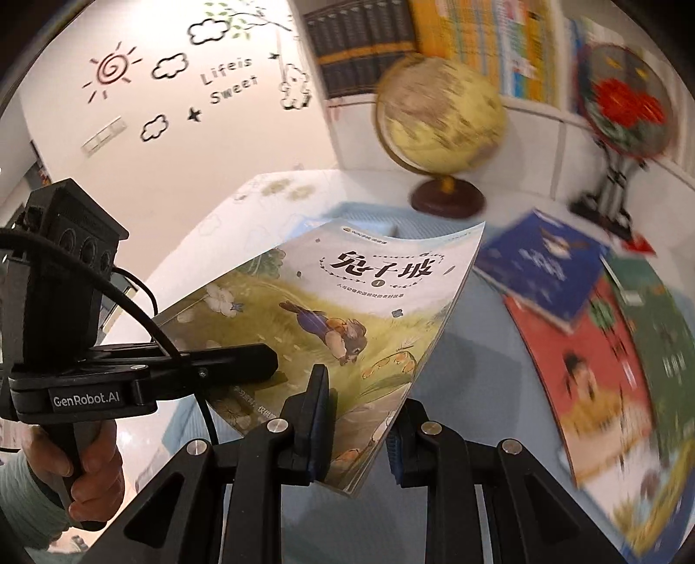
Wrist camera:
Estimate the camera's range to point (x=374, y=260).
196 millimeters
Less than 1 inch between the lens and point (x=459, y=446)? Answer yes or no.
No
